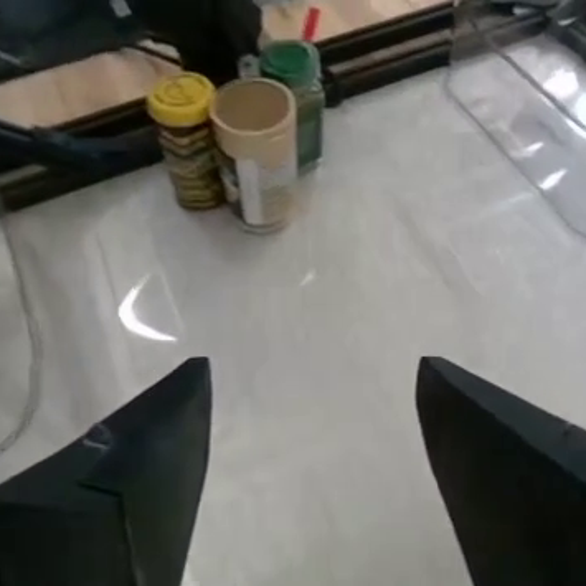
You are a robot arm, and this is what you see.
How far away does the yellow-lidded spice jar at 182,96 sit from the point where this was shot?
15.0 inches

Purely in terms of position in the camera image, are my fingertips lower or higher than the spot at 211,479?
higher

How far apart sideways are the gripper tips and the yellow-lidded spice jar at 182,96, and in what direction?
3.0 inches left

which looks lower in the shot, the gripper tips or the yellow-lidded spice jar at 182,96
the gripper tips

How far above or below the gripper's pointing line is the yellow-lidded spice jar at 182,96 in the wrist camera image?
2.1 inches up

